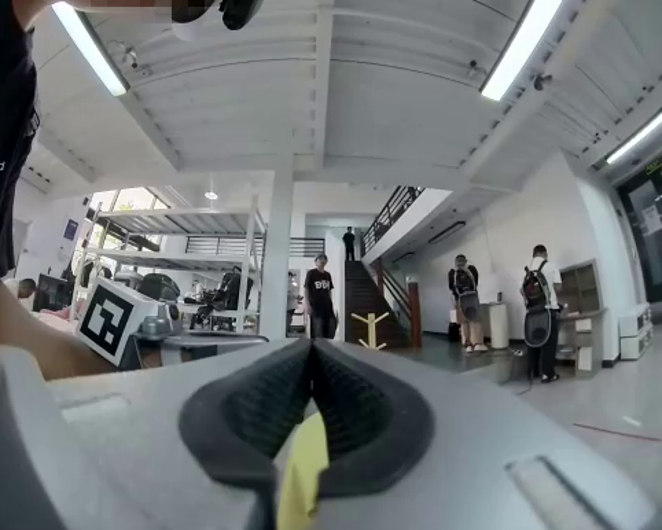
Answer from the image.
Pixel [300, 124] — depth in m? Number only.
1.98
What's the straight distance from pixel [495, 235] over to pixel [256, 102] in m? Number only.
4.59
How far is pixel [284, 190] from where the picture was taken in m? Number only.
2.33
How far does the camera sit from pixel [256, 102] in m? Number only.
1.65
